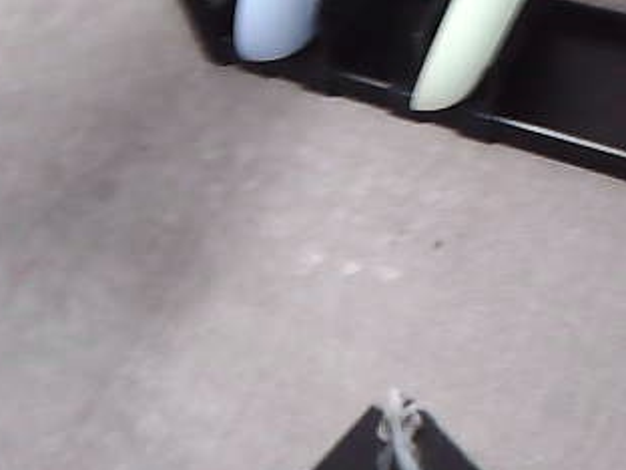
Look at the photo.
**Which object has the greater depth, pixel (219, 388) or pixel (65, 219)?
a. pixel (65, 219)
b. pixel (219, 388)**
a.

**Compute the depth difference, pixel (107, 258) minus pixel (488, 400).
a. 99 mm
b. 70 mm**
a.

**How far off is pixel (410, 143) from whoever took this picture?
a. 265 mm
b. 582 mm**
b.

